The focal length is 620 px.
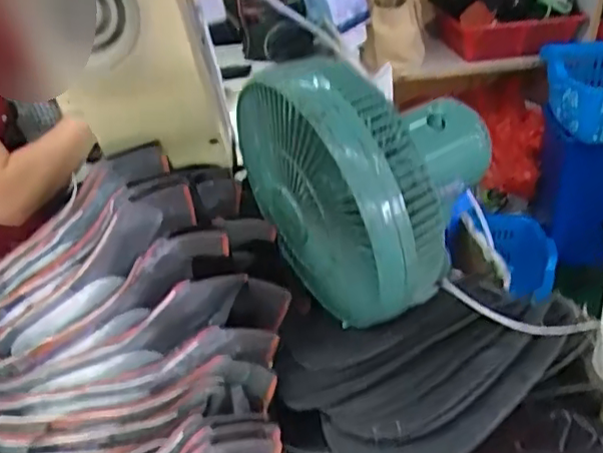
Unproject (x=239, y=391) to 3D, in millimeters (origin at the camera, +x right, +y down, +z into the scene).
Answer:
(-52, 138, 520)

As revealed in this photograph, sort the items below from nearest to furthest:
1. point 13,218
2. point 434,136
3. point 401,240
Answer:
point 401,240 < point 434,136 < point 13,218

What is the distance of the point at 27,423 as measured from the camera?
1.675 ft

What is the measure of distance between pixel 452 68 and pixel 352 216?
1692 millimetres

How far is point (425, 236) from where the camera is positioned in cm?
47.1

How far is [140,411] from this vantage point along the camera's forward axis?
510 mm

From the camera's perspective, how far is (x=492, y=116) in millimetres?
2081

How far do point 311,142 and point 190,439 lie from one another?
24.2cm

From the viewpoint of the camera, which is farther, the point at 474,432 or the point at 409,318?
the point at 409,318

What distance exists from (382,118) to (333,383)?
0.211m

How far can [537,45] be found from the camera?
2.160m

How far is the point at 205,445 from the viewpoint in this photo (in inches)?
18.11

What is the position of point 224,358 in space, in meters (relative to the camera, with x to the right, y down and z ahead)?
(-0.067, 0.115, 0.542)

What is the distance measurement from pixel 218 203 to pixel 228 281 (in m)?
0.159

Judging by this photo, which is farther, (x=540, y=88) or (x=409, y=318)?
(x=540, y=88)

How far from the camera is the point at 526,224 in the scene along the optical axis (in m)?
1.926

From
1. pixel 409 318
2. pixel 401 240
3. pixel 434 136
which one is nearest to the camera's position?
pixel 401 240

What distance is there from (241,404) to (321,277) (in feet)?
0.437

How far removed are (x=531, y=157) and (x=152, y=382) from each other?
1.750 meters

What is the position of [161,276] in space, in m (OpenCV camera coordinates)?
(-0.127, 0.045, 0.564)

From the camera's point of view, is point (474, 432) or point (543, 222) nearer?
point (474, 432)

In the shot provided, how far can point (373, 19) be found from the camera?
6.201ft

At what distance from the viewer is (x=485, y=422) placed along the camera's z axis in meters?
0.406
